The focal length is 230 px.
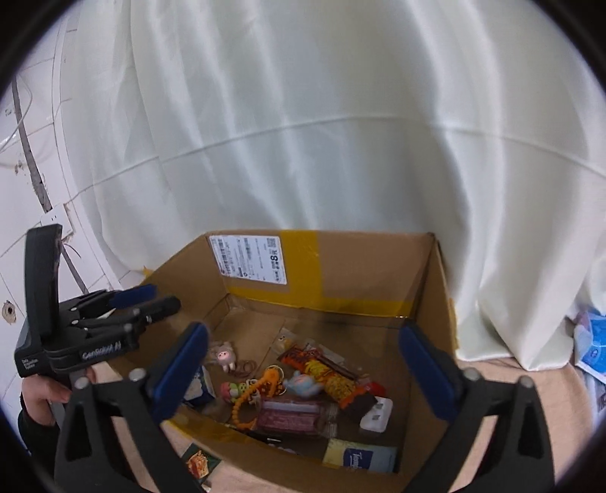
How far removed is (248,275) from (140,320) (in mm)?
217

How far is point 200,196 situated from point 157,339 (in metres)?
0.212

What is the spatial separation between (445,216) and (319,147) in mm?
155

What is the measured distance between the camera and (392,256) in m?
0.254

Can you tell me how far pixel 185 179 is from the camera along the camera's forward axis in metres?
0.282

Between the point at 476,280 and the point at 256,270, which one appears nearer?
the point at 476,280

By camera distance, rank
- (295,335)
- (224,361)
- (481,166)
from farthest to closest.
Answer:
(295,335) > (224,361) > (481,166)

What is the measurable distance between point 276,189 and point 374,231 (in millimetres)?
131

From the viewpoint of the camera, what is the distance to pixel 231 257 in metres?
0.352

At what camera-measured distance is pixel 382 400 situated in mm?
195

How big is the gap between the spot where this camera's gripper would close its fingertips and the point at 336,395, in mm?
145

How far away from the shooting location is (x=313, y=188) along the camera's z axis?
27.0cm

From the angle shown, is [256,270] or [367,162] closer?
[367,162]

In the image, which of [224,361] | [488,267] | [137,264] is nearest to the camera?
[488,267]

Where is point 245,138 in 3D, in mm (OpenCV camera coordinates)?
(-71, -141, 247)

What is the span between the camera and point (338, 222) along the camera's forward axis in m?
0.282

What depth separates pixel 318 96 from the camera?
0.210 m

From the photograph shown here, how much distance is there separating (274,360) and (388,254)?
213 millimetres

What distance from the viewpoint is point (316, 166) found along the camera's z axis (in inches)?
10.03

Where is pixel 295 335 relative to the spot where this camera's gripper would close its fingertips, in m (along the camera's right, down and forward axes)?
(-0.015, 0.085, 0.211)

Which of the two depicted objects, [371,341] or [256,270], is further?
[256,270]

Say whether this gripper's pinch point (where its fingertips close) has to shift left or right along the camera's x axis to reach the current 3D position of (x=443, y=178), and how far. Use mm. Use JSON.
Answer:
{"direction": "right", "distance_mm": 106}

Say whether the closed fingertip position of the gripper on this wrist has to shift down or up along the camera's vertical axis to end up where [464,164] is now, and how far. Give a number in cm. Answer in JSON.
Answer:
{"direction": "up", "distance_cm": 10.2}

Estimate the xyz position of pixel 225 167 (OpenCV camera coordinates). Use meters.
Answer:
(-0.100, -0.113, 0.268)

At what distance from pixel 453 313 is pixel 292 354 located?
0.210 metres

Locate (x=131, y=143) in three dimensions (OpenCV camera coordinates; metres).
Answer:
(-0.256, -0.167, 0.239)

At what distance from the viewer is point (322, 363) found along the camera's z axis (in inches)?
10.35
